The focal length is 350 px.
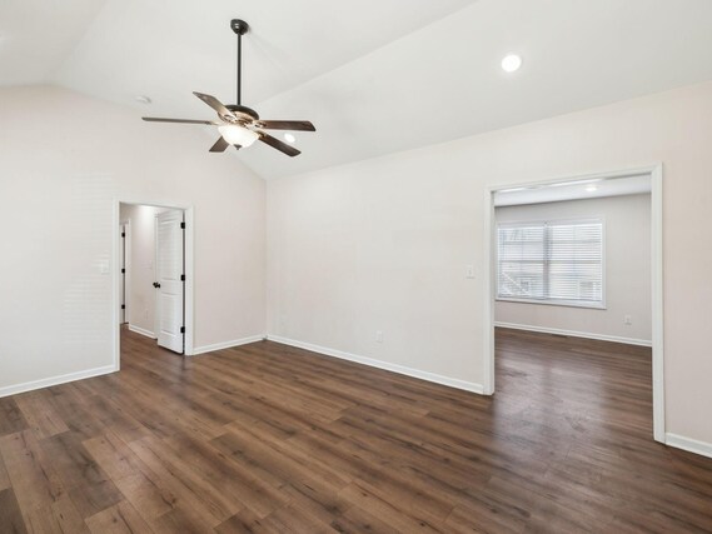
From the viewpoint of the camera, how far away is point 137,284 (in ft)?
21.9

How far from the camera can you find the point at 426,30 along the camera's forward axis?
2.57 metres

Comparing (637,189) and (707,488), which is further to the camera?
(637,189)

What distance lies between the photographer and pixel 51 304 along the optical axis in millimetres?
3863

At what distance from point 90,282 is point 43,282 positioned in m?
0.40

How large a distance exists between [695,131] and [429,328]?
2702 millimetres

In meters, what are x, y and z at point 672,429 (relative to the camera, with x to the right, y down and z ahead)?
(2.31, 1.19, 2.42)

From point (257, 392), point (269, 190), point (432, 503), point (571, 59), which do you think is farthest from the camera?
point (269, 190)

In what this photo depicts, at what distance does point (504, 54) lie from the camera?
2550 millimetres

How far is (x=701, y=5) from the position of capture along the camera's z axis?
193 centimetres

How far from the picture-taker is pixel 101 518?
1.88 metres

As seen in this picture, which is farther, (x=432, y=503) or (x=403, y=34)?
(x=403, y=34)

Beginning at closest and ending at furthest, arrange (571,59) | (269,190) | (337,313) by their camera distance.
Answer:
(571,59) → (337,313) → (269,190)

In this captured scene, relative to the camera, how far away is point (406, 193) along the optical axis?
13.1ft

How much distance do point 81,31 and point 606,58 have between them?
4.00 metres

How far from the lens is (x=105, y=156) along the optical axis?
4.19 metres

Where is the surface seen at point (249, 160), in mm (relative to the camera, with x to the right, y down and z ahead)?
(-1619, -1630, 5395)

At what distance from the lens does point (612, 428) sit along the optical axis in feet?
8.87

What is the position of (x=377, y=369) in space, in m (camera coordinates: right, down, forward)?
(0.27, 1.26, 4.24)

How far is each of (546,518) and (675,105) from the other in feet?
9.45

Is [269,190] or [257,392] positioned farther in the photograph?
[269,190]

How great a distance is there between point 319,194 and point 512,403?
3539 mm

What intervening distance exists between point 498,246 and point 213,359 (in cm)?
557
